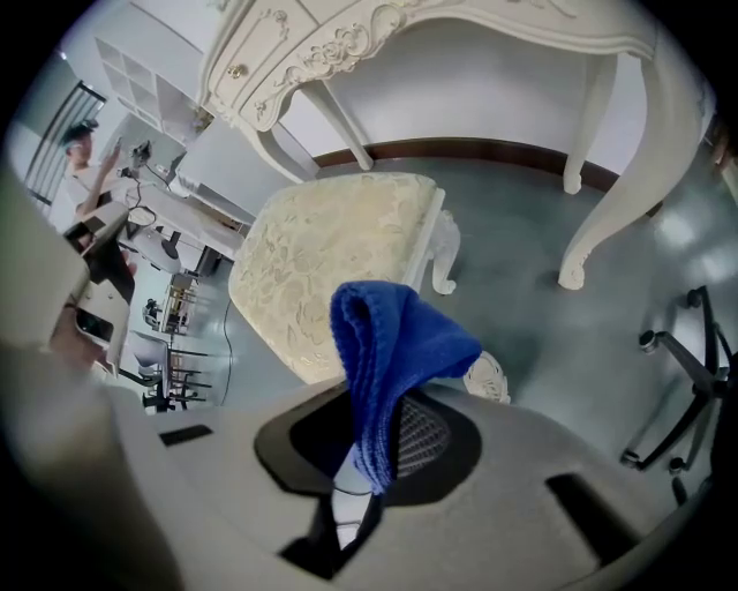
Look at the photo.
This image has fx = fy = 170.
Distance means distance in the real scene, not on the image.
Between the point at <235, 242> and the point at <353, 146>, the distance is 37.7 inches.
The straight-line distance between the point at <233, 330> and the point at <299, 291> is 57.1 inches.
Between the point at <281, 316> and the point at <233, 330>, the lens is nearest to the point at <281, 316>.
Comparing how far the point at <295, 283> and the point at <353, 146> are from the camera, the farther is the point at <353, 146>.
The photo places the point at <299, 291> at a depth of 6.8 inches.
Of the point at <346, 308> and the point at <235, 242>, the one in front from the camera's view is the point at <346, 308>.
